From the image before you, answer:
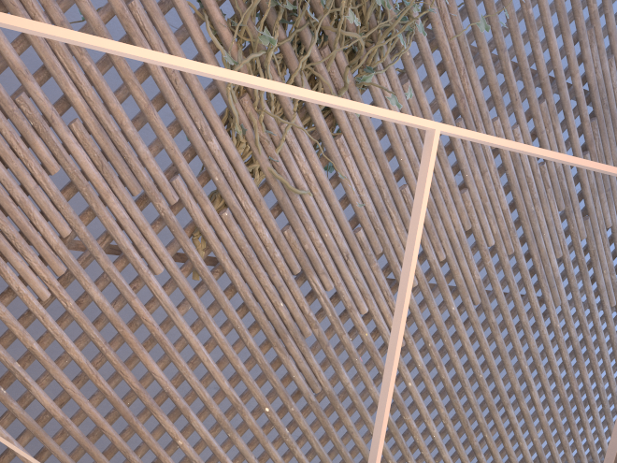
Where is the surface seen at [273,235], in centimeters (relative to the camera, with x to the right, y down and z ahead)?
(-11, 1, 268)

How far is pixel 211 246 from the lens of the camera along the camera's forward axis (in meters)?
2.54

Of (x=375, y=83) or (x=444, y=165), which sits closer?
(x=375, y=83)

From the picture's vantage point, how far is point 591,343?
383 cm

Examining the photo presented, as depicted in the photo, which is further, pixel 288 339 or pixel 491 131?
pixel 491 131

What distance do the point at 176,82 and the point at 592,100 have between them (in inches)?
74.2

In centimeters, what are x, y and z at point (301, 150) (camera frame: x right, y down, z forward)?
(-3, -23, 273)

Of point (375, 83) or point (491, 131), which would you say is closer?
point (375, 83)

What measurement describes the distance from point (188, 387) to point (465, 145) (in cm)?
177

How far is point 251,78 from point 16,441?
158 centimetres

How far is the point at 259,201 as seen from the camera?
8.63ft

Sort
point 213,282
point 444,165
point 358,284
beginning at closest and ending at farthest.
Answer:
point 213,282 → point 358,284 → point 444,165

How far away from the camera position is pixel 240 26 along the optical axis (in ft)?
8.68

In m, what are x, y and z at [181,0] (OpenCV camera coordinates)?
(-0.34, -0.56, 2.45)

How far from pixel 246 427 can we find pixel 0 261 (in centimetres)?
101

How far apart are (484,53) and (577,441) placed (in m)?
1.83

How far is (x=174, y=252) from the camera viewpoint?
2.52 meters

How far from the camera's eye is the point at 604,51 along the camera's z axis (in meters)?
3.60

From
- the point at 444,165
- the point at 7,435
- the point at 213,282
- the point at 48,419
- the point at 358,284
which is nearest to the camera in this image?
the point at 7,435

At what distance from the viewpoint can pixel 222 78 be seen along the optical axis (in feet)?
3.05

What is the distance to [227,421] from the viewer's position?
2.59 m

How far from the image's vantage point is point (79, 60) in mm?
2279

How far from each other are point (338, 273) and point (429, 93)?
6.98ft
